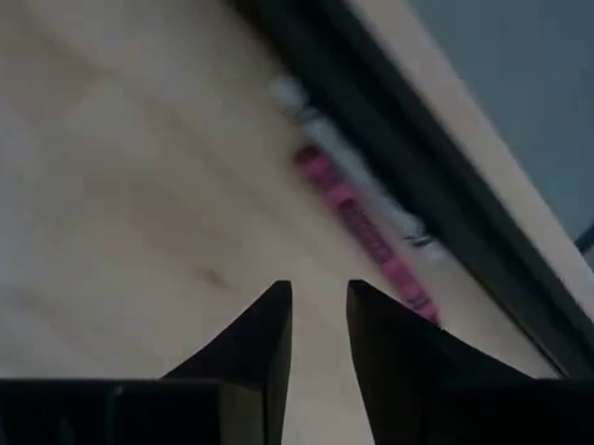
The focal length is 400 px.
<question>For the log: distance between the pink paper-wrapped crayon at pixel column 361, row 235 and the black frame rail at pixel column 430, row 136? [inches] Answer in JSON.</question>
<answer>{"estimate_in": 1.7}</answer>
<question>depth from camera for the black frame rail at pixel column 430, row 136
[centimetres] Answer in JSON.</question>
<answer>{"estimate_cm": 12.3}</answer>
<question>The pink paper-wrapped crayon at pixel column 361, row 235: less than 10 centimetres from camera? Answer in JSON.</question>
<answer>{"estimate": false}</answer>
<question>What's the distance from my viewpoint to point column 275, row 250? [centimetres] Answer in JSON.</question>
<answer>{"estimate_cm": 14.1}</answer>
